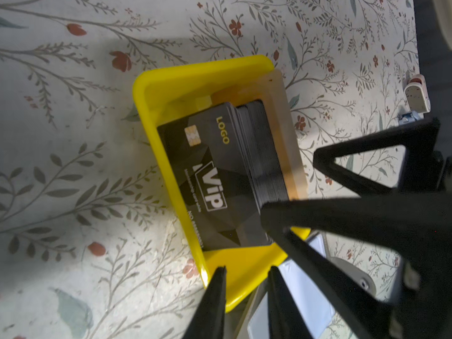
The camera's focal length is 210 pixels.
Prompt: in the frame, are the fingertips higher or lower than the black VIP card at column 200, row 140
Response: Lower

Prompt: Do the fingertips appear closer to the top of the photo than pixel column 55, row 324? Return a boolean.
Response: True

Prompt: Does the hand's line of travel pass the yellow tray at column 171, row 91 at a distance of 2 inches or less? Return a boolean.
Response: False

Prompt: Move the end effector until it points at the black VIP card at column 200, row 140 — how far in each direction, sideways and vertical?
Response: Left by 1.0 inches, then up by 1.6 inches

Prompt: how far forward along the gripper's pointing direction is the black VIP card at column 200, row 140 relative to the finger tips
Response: 2.2 inches

